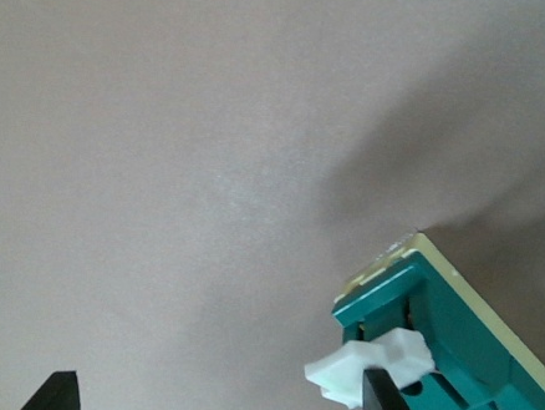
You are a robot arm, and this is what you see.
Input: how far away is point column 82, row 337 from the camera in this shot
Give it in m.
Output: 0.312 metres
Input: Between point column 413, row 181 and point column 259, row 373, which is nearer the lens?
Output: point column 413, row 181
Input: Which lies at the greater depth: point column 317, row 363 or point column 97, row 400?
Output: point column 97, row 400
